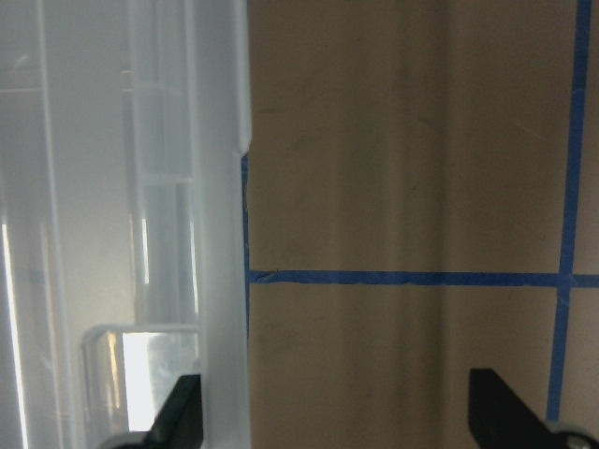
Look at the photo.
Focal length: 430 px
Camera-to-spot at pixel <507, 314> range? No need to be exact. 32 centimeters
How far does the camera sit from the spot at pixel <509, 403>? No need to be exact. 12 centimeters
Checking: how far is the spot at pixel <316, 266> from my camera right now? No need to be exact. 32 centimeters
how far away is the spot at pixel <509, 403> from the spot at pixel <490, 70>
No need to be exact. 25 centimeters
depth of the spot at pixel <372, 204>
No need to be exact. 31 centimeters
How much farther off is the spot at pixel <490, 70> than the spot at pixel <218, 287>? No need to be exact. 14 centimeters
How long would a straight line from the spot at pixel <316, 266> to the spot at pixel <372, 204> be? No need to be exact. 6 centimeters
Depth reading at the spot at pixel <311, 39>? No need to be exact. 30 centimeters
